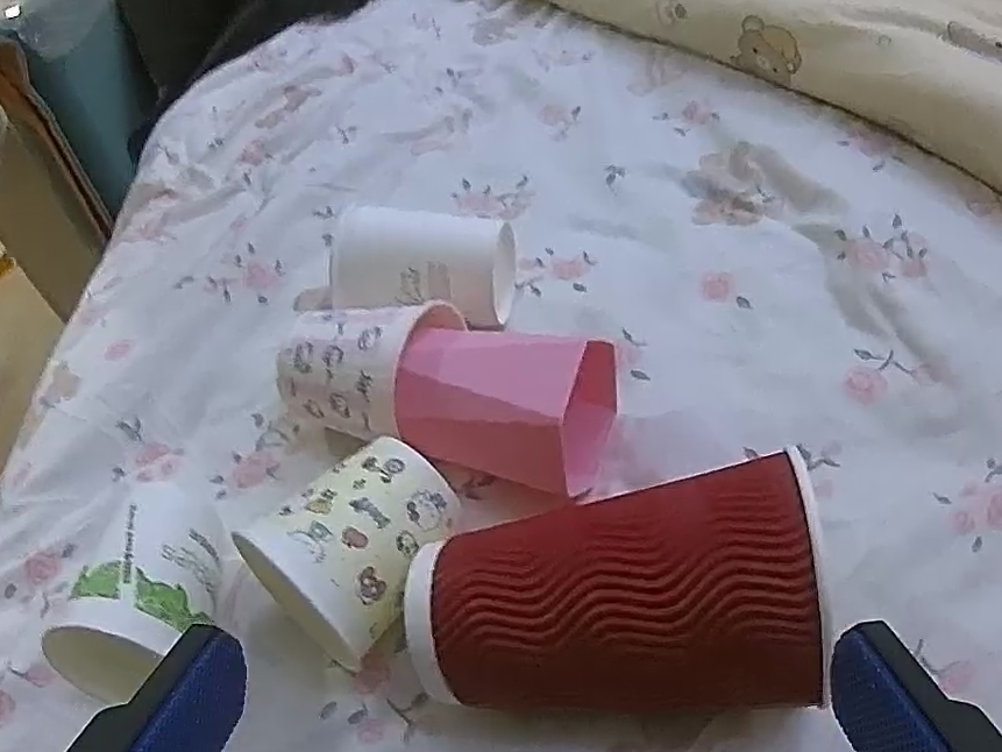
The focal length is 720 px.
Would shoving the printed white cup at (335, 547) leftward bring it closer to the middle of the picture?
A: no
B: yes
A
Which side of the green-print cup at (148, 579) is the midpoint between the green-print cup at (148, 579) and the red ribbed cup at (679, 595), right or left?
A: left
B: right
B
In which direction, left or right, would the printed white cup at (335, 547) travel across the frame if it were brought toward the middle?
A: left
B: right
B
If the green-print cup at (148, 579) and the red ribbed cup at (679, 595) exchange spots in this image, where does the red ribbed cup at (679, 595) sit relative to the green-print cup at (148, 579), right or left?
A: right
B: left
B
